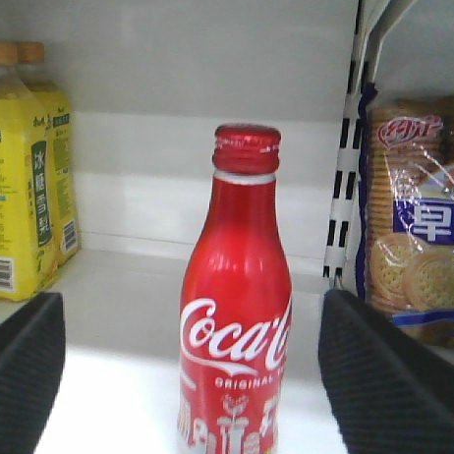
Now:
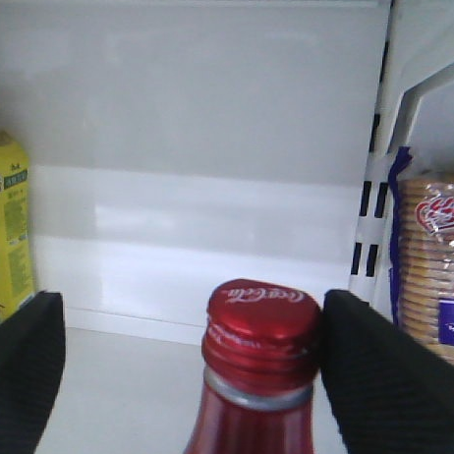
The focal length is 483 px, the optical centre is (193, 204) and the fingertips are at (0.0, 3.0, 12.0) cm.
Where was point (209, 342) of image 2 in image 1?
[216, 152]
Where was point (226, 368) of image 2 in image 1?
[225, 163]
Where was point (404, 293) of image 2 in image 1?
[369, 199]
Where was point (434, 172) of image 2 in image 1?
[393, 101]
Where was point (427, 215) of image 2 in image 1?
[386, 134]
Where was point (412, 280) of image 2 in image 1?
[375, 187]
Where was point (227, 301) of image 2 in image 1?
[226, 126]
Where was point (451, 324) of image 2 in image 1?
[402, 217]
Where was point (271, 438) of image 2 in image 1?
[252, 201]
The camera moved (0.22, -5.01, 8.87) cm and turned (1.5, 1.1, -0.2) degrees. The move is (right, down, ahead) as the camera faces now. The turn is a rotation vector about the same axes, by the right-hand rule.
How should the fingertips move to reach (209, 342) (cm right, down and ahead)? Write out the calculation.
Match in image 1: (216, 152)
Lens distortion: small
Corrected for the turn = (216, 152) rotated by (-1.5, -1.1, 0.2) degrees = (207, 165)
Shift in y = 165 − 342 = -177 px
Pixels from centre = 165 − 204 = -39 px
Depth = (focal length × move down − pixels from centre × move ahead) / shift = (483 × (-5.01) − (-39) × 8.87) / (-177) = (-2419.83 − (-345.93)) / (-177) = -2073.9 / (-177) = 11.7 cm
Right of the camera = (x − centre x) × depth / focal length = (209 − 193) × 11.7 / 483 = 0.4 cm
Down from the camera = (y − centre y) × depth / focal length = (342 − 204) × 11.7 / 483 = 3.3 cm
From the fingertips = (right, down, depth) − fingertips = (0.4, 3.3, 11.7) − (0.0, 3.0, 12.0) = (0.4, 0.3, -0.3) cm
Between the fingers? yes
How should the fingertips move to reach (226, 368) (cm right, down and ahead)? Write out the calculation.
Match in image 1: (225, 163)
Lens distortion: small
Corrected for the turn = (225, 163) rotated by (-1.5, -1.1, 0.2) degrees = (216, 176)
Shift in y = 176 − 368 = -192 px
Pixels from centre = 176 − 204 = -28 px
Depth = (focal length × move down − pixels from centre × move ahead) / shift = (483 × (-5.01) − (-28) × 8.87) / (-192) = (-2419.83 − (-248.36)) / (-192) = -2171.47 / (-192) = 11.3 cm
Right of the camera = (x − centre x) × depth / focal length = (226 − 193) × 11.3 / 483 = 0.8 cm
Down from the camera = (y − centre y) × depth / focal length = (368 − 204) × 11.3 / 483 = 3.8 cm
From the fingertips = (right, down, depth) − fingertips = (0.8, 3.8, 11.3) − (0.0, 3.0, 12.0) = (0.8, 0.8, -0.7) cm
Between the fingers? yes
